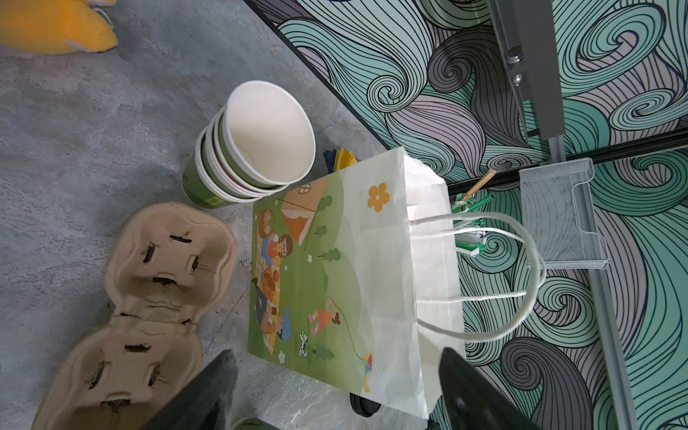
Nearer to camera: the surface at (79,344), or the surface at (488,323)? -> the surface at (79,344)
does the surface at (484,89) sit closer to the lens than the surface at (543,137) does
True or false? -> false
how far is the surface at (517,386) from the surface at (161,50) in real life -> 40.0 inches
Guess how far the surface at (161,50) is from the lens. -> 12.9 inches
